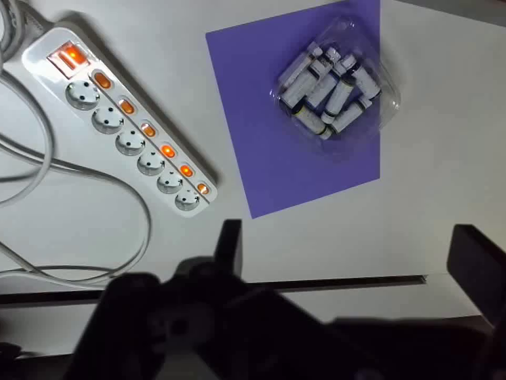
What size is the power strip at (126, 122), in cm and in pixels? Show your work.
Actual size ≈ 31.5 cm
Edge pixels: (41, 37), (209, 204)
Size in the image = sqrt((209 - 41)^2 + (204 - 37)^2) = 237 px
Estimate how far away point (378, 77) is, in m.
0.607
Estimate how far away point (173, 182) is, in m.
0.607
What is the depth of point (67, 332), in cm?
73.2
